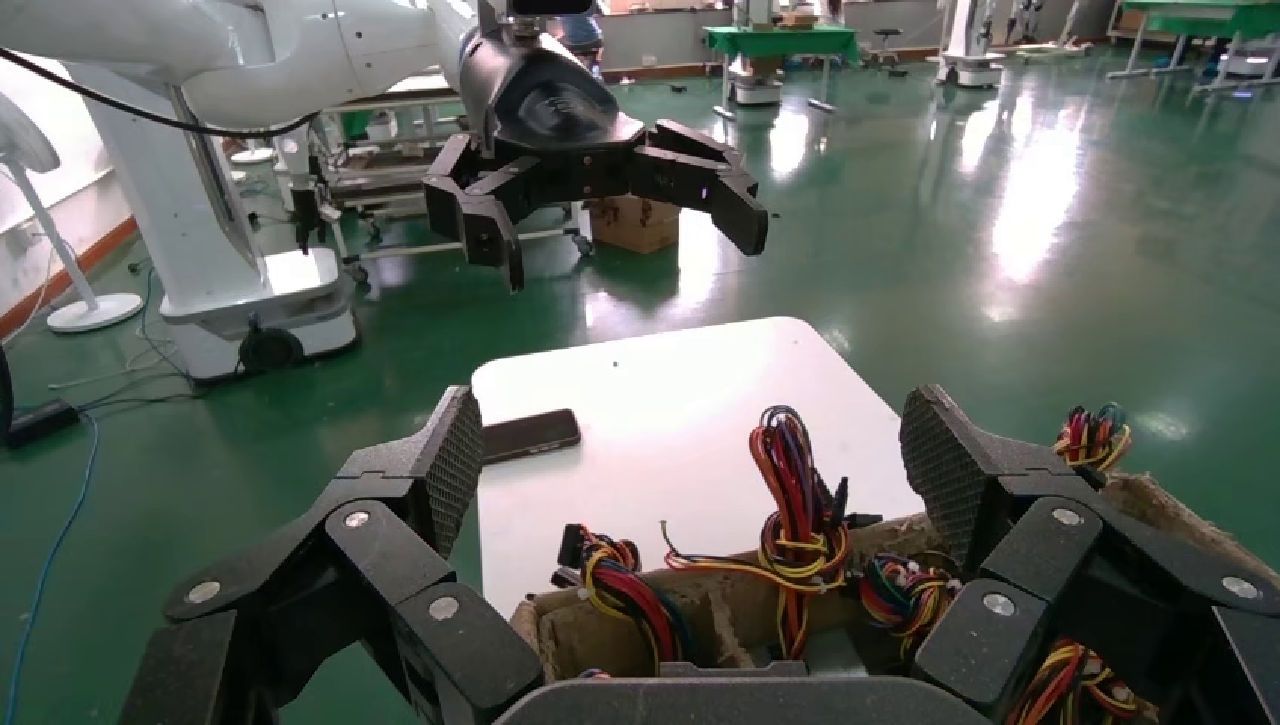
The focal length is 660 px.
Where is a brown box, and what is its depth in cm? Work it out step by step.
Position in the image: (633, 222)
Endpoints: (590, 214), (678, 234)
Span in pixels = sqrt((678 - 590)^2 + (234 - 214)^2) = 90 px
Physical span ≈ 44.9 cm
Distance from the camera = focal length * physical span / span in pixels = 660 * 44.9 / 90 = 329.3 cm
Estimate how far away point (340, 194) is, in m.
2.886
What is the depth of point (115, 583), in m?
1.605
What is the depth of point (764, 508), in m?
0.787
